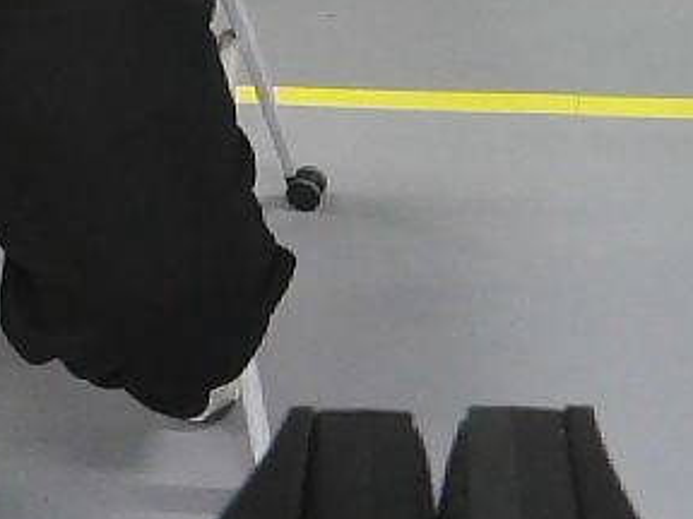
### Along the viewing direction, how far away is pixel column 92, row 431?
1.40 metres

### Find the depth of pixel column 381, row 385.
1.40 metres

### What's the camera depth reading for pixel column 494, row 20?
2.06 metres

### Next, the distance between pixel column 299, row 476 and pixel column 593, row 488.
0.03 metres

